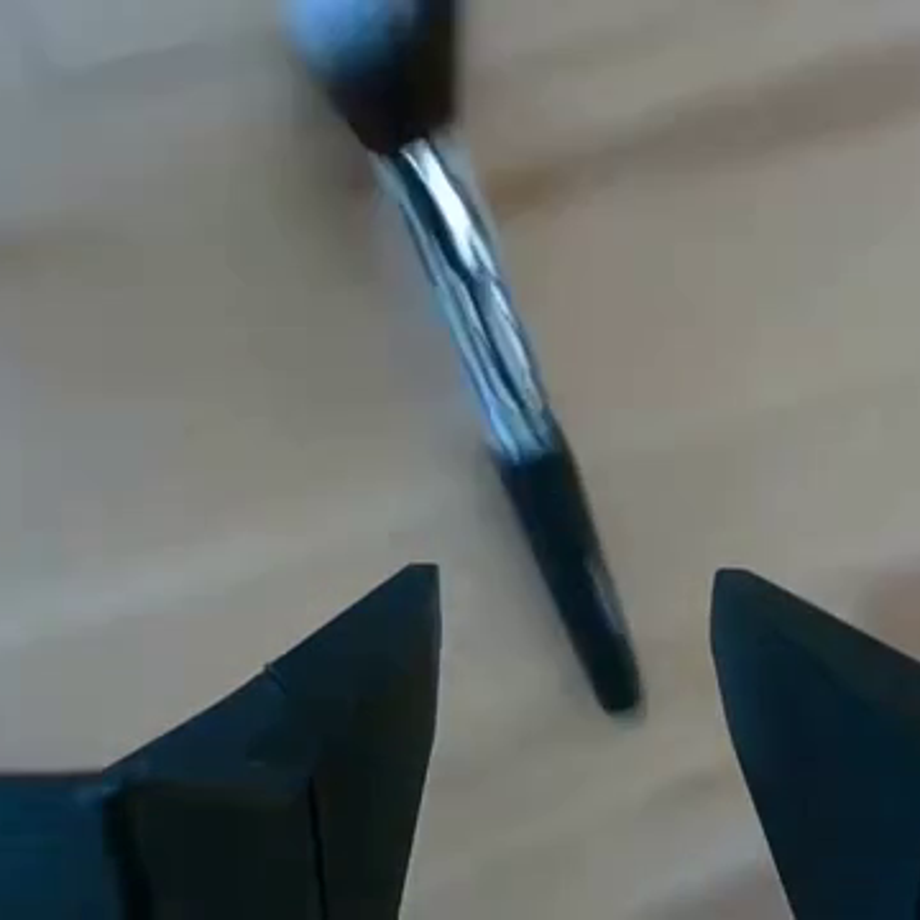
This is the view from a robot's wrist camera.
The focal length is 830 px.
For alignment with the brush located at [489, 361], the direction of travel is left.
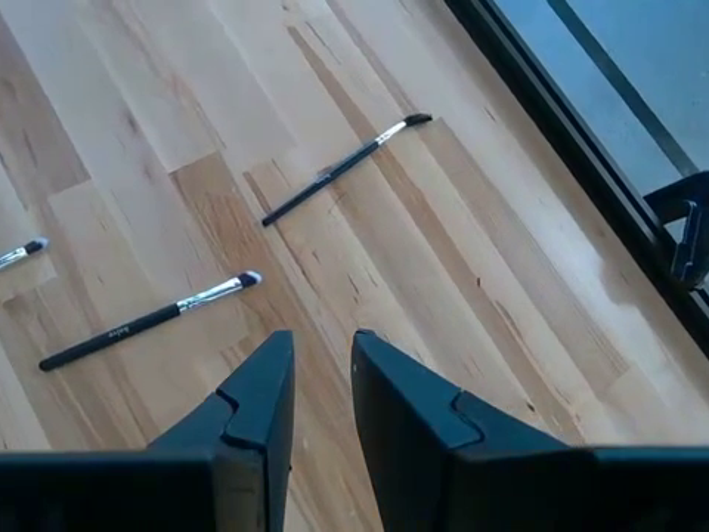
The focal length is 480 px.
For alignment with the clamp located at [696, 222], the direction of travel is right.
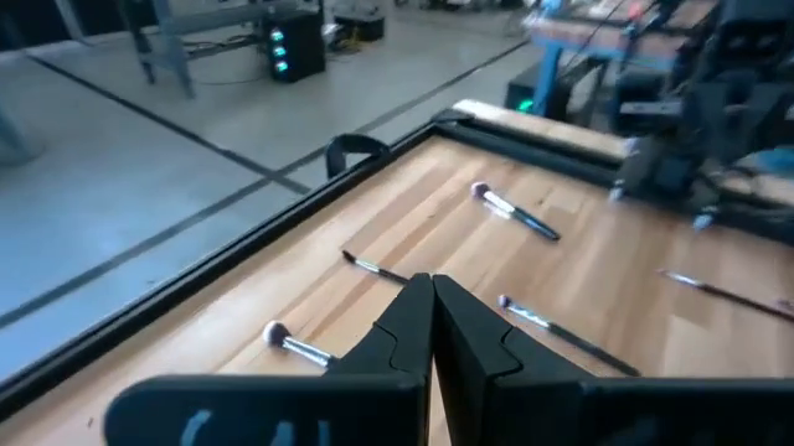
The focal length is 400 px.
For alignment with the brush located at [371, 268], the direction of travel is left.
